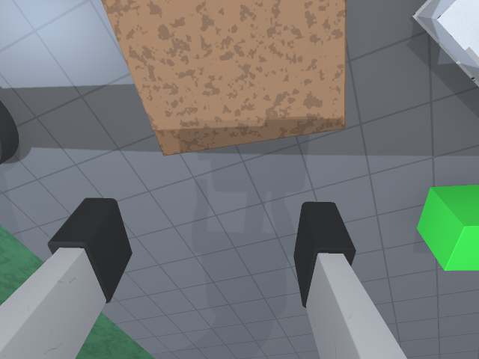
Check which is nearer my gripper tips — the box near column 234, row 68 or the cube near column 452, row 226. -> The box
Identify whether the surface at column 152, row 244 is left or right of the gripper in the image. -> Left
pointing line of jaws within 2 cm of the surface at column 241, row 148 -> No
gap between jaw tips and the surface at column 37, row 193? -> 28.4 cm
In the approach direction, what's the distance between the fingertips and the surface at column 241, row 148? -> 15.2 cm
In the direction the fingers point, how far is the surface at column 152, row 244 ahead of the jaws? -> 16.0 cm
